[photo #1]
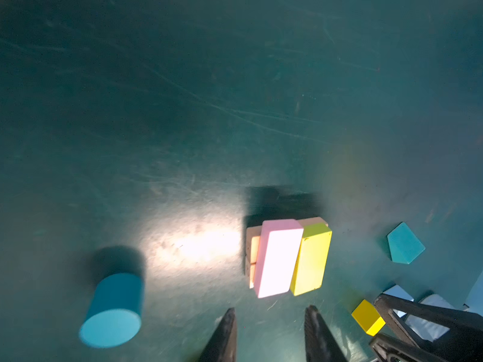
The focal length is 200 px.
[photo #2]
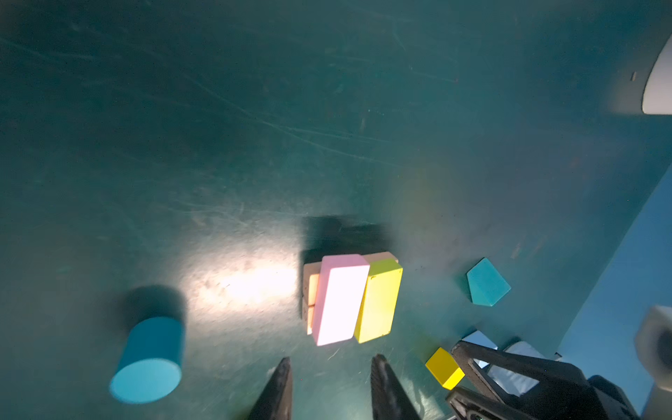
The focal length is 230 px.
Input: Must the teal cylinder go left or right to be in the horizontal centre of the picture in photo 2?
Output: Right.
